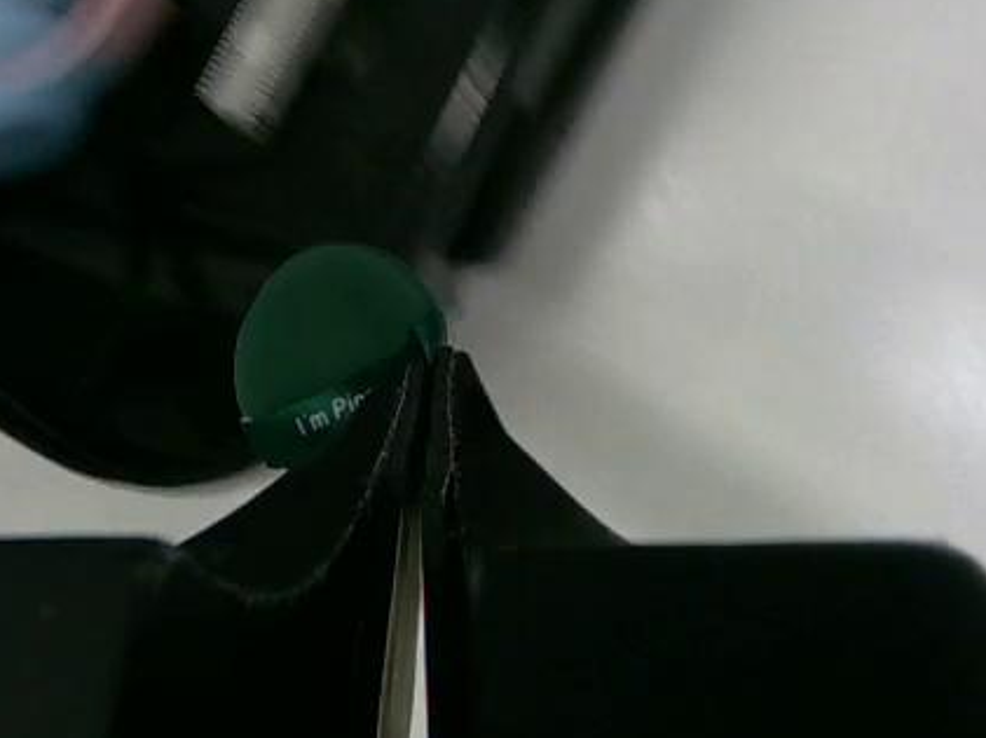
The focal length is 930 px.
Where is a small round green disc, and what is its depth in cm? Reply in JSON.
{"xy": [333, 352], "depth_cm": 15.6}
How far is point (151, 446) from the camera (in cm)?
24.3
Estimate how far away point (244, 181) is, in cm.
33.5
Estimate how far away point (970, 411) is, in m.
0.279
